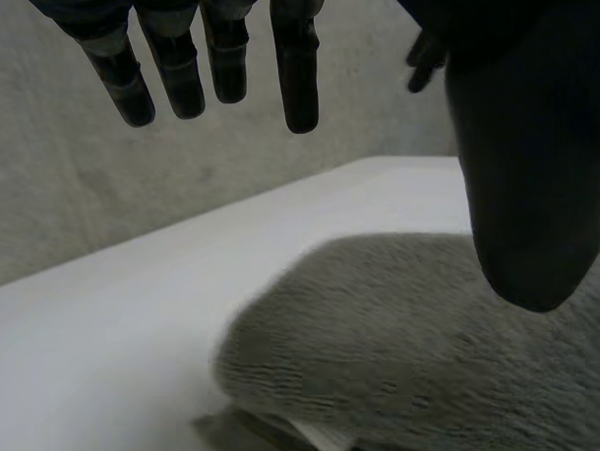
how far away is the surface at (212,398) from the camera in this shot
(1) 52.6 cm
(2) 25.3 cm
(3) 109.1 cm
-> 2
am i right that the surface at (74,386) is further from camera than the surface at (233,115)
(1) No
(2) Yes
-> 1
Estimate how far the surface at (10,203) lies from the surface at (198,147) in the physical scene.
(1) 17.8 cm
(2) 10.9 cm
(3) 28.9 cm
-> 3
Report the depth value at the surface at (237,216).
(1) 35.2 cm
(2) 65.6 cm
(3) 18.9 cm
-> 2
